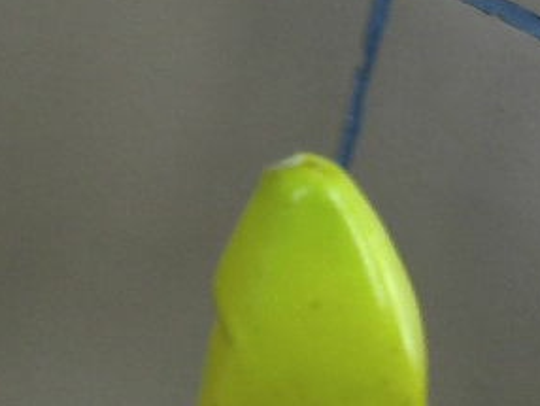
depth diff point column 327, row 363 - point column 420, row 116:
-237 mm
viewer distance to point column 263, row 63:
331 mm
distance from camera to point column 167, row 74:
310 mm
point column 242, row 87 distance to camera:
328 mm
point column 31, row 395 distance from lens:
302 mm
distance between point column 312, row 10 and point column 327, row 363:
222 mm
